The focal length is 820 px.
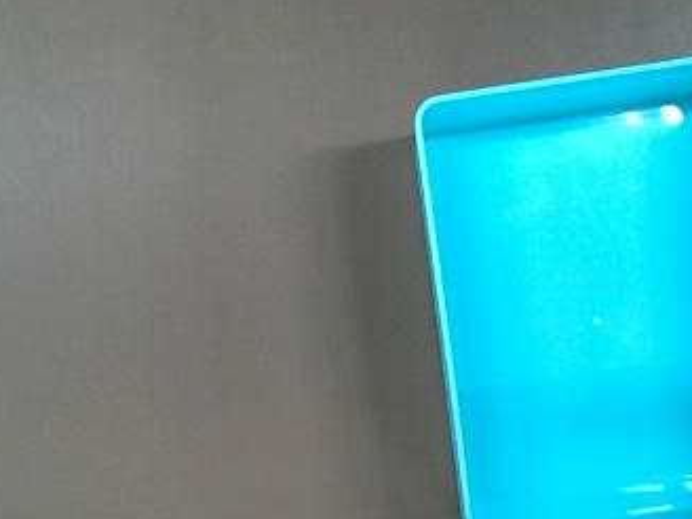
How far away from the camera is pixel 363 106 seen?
1.911ft

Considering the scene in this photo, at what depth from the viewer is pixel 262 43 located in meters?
0.580

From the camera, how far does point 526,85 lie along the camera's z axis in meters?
0.482

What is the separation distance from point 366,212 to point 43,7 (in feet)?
0.859

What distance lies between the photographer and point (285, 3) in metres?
0.579

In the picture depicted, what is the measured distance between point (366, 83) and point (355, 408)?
0.229m

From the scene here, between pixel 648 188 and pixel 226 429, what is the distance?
34.6cm

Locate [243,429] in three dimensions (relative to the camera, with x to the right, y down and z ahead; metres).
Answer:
(-0.075, 0.125, 0.588)

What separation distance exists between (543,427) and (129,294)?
0.315m

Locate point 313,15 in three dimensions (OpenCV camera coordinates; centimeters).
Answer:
(-2.3, -16.5, 58.0)

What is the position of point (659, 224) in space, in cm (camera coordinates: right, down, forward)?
(22.1, -2.4, 58.8)

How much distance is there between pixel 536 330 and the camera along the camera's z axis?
588mm

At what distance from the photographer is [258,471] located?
0.589 metres

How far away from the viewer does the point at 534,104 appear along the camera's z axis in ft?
1.741

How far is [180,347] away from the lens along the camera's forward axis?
58.5cm

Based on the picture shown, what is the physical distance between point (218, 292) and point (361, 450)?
0.156m

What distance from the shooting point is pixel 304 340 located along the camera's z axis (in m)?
0.587

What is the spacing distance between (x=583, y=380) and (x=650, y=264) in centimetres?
9.5
